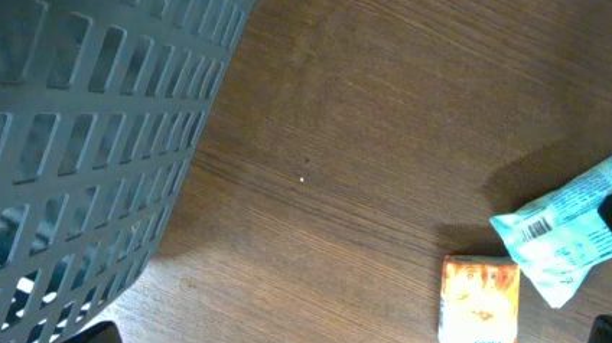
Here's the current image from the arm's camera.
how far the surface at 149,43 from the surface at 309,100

The segment joining the surface at 149,43 and the surface at 309,100 has a length of 165 mm.

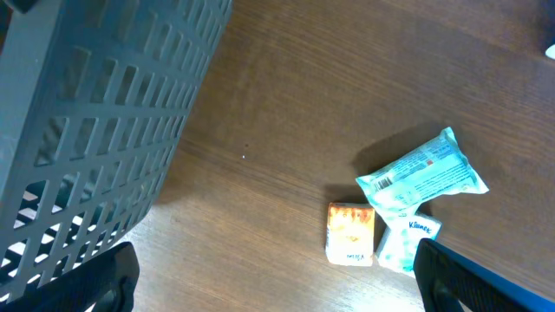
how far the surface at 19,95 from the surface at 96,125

The segment joining the surface at 19,95 and the surface at 96,125 has a length of 67 mm.

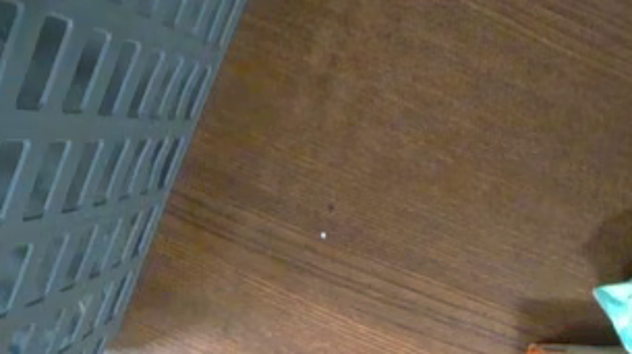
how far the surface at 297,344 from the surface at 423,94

The segment joining the surface at 297,344 and the surface at 423,94 has a length of 156 mm.

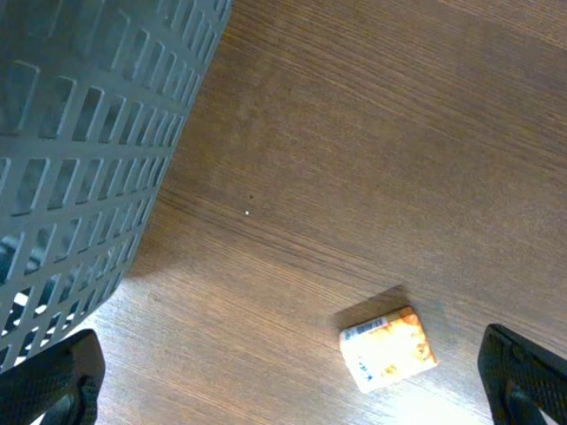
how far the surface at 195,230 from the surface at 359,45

The segment joining the surface at 195,230 and the surface at 359,45 has a length of 234 mm.

